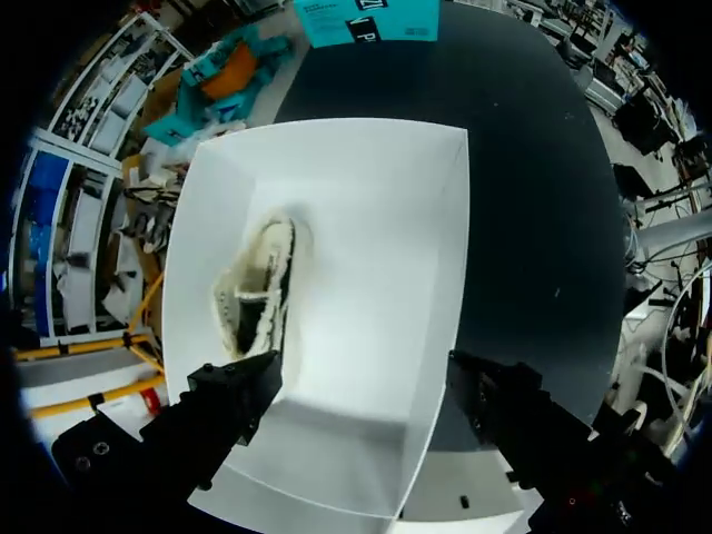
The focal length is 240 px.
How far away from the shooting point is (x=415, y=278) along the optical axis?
290 millimetres

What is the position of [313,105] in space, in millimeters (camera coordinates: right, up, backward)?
(-89, 302, -336)

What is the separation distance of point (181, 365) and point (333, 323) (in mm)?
212

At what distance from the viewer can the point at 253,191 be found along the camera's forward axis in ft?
1.083

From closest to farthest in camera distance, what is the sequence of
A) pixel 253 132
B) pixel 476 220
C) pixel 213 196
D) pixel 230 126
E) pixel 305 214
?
pixel 253 132
pixel 213 196
pixel 476 220
pixel 305 214
pixel 230 126

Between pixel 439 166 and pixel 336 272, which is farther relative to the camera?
pixel 336 272

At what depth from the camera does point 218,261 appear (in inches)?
11.02

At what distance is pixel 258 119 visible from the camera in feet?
4.050

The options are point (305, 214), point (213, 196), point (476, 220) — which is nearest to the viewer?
point (213, 196)

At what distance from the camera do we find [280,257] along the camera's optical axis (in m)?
0.260

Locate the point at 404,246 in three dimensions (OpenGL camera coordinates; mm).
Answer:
(53, 34, -295)

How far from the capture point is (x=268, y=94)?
1.228 metres

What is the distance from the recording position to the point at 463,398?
0.280 feet

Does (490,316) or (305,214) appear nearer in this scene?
(490,316)

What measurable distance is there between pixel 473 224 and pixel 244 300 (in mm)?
300

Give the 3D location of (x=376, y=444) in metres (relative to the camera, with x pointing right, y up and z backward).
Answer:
(0.020, -0.249, -0.277)

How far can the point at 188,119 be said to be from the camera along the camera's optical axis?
0.945 m

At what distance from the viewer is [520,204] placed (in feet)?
0.893

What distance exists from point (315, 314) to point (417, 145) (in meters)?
0.238

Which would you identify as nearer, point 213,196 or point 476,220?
point 213,196

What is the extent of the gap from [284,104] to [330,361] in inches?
18.11

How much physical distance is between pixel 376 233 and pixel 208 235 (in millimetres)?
221

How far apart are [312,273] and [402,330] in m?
0.141
